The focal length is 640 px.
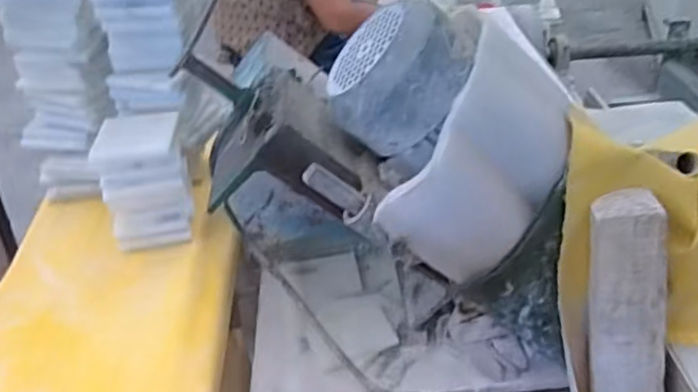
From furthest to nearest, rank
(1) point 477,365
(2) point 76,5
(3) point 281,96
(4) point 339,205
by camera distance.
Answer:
(2) point 76,5 > (1) point 477,365 > (3) point 281,96 > (4) point 339,205

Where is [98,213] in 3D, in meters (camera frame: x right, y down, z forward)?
(-0.365, 0.025, 0.935)

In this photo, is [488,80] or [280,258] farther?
[280,258]

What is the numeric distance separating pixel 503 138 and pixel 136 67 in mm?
516

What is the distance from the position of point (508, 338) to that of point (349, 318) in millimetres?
199

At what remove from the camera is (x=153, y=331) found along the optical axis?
741 mm

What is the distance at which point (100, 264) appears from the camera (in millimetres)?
845

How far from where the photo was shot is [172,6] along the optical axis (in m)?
0.814

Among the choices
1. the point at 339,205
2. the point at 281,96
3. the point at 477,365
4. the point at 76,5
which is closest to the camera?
the point at 339,205

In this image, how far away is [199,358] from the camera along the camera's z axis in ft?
2.323

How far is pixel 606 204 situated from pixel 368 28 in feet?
0.961

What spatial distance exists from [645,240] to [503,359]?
0.742ft

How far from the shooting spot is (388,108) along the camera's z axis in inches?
23.50

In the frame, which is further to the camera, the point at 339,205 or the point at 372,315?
the point at 372,315

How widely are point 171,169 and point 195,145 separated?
0.397 ft

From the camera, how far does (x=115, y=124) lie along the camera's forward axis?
2.792 ft

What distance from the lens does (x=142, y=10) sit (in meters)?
0.816

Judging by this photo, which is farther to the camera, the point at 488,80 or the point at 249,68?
the point at 249,68

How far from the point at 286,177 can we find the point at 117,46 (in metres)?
0.377

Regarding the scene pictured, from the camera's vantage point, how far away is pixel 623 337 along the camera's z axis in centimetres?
63.4

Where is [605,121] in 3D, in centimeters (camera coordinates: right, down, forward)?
(39.6, -11.5, 99.1)

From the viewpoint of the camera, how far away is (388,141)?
0.618 m

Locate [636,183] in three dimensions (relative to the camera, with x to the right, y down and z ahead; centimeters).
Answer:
(28.7, -1.3, 64.0)
